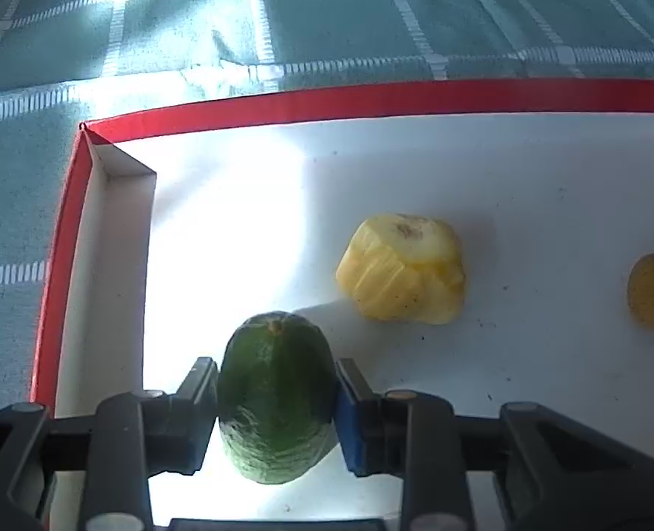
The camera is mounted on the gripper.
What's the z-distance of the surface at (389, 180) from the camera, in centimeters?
It's about 23.8 centimeters away.

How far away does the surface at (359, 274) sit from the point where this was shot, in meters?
The surface at (359, 274) sits about 0.191 meters away.

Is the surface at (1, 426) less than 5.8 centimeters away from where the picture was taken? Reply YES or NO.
NO

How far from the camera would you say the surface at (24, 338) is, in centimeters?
Close to 19.8 centimeters.

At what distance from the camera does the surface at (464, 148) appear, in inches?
I'd say 9.7 inches.

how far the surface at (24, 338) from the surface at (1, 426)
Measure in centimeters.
~13.6 centimeters

